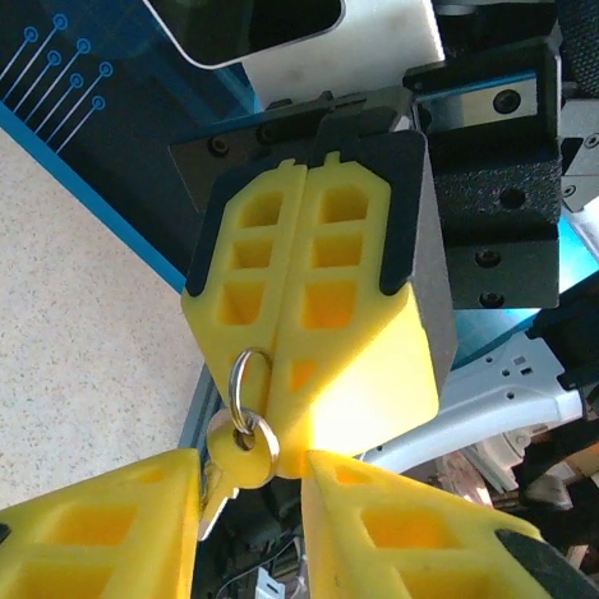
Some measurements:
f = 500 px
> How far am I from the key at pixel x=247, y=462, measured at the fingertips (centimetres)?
0.6
